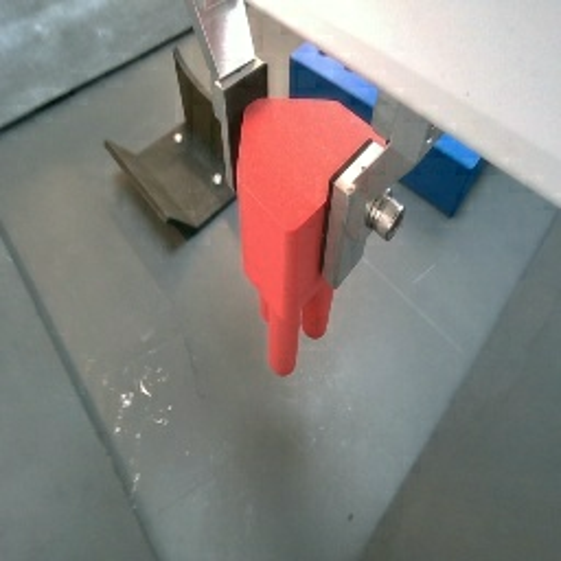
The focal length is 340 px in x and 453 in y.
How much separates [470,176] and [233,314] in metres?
0.244

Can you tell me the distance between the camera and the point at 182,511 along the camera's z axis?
0.777 feet

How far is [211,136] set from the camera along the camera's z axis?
38.6 centimetres

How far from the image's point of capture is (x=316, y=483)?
24.4 cm

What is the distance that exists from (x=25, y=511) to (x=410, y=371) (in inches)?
10.73

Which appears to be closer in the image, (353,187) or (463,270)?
(353,187)

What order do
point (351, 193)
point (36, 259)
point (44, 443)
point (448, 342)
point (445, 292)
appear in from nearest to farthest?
point (351, 193)
point (44, 443)
point (448, 342)
point (445, 292)
point (36, 259)

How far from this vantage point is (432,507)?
21.3cm

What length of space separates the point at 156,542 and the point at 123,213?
24.3cm

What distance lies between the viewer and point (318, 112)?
0.422 ft

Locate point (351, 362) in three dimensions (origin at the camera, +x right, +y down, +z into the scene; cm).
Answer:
(6.5, 5.1, 28.5)

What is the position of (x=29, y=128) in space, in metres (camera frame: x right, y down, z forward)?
(-0.313, -0.146, 0.433)

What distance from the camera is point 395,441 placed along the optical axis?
0.840ft

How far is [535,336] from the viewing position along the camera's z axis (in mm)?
256

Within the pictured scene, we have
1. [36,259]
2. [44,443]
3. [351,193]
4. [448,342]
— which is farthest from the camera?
[36,259]

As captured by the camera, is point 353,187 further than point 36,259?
No

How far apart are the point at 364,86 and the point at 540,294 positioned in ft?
0.757

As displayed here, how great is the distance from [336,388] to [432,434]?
0.248ft

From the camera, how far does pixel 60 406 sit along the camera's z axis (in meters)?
0.248

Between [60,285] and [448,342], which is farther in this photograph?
[60,285]

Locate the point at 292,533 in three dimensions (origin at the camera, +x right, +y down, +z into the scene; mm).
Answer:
(13, 129, 230)

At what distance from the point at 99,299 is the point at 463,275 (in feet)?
1.125

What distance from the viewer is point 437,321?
30.2 centimetres
